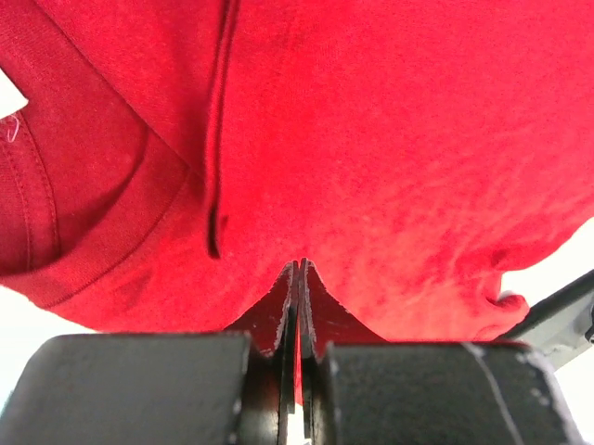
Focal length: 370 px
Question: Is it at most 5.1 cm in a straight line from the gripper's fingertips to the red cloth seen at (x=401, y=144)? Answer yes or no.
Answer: no

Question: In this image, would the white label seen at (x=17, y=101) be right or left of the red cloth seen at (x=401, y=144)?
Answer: left

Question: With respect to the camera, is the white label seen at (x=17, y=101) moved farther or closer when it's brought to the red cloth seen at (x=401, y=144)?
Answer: farther

